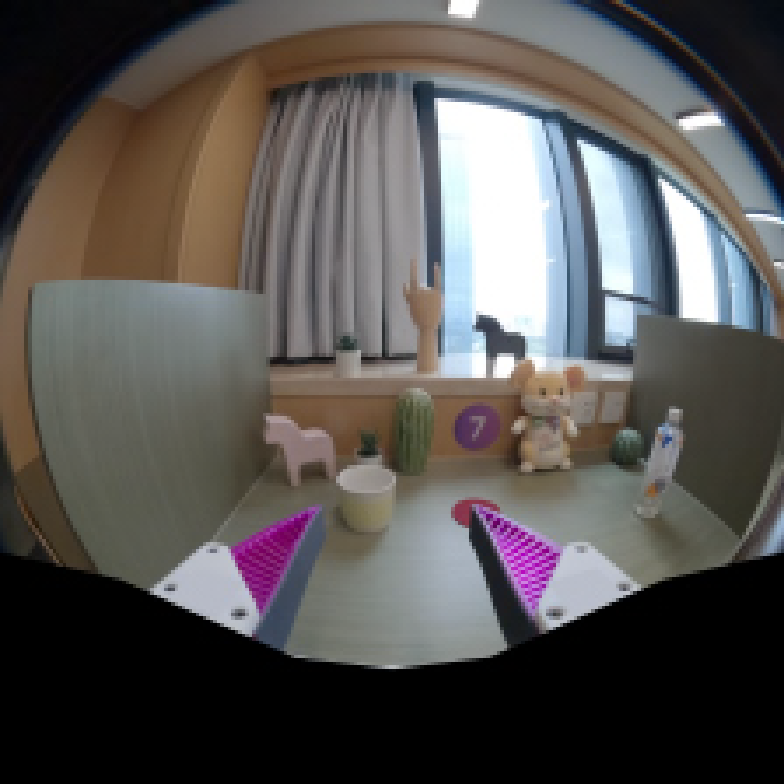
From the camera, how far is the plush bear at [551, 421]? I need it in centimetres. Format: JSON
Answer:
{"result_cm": 62.2}
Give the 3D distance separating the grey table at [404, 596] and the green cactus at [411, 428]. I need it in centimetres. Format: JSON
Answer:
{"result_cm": 35.1}
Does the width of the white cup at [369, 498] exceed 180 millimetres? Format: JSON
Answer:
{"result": false}
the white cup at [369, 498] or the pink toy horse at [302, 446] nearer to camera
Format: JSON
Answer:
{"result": "white cup"}
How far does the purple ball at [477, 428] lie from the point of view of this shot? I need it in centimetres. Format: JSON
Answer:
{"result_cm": 72.3}
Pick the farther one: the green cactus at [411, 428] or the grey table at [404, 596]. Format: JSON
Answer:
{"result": "green cactus"}
